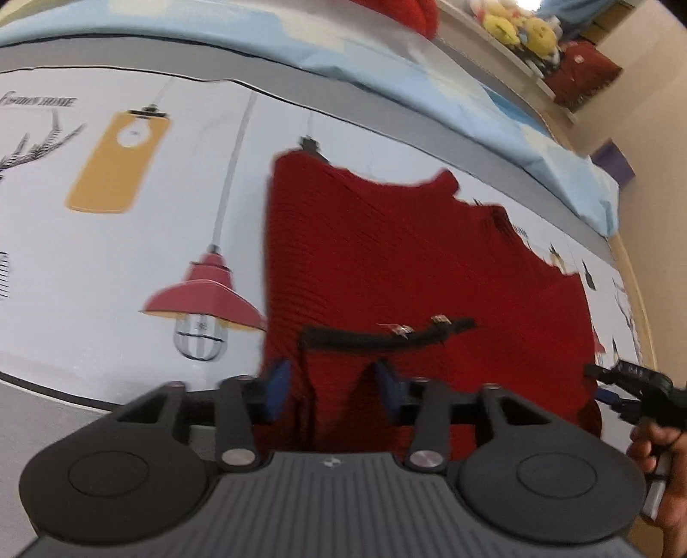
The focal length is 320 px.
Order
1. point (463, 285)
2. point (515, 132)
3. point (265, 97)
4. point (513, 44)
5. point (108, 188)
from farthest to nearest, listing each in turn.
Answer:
point (513, 44)
point (515, 132)
point (265, 97)
point (463, 285)
point (108, 188)

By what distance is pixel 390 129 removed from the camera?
38.0 centimetres

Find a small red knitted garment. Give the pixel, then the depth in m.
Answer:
[387, 258], 0.230 m

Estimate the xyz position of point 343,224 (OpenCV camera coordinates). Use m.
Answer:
(0.006, -0.043, 0.218)

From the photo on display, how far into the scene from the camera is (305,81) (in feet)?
1.156

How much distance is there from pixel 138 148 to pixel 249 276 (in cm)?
15.1

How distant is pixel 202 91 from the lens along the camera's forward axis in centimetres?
26.9

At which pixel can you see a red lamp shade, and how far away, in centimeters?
[202,296], 19.4 centimeters

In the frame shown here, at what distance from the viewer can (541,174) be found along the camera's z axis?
565mm

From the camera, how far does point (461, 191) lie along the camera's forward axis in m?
0.393

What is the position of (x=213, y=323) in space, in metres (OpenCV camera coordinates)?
(-0.076, 0.023, 0.191)

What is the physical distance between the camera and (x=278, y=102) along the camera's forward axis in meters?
0.310

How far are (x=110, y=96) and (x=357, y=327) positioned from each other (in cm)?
32.0

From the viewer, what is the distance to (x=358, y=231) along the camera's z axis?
22.3 cm

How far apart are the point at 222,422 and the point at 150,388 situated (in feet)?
0.383

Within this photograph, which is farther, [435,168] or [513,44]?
[513,44]

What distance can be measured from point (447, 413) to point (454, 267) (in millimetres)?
209

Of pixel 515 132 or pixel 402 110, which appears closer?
pixel 402 110

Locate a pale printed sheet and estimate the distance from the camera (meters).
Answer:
(129,265), 0.178 meters

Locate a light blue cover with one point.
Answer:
(387, 55)

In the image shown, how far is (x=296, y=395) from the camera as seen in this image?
160mm
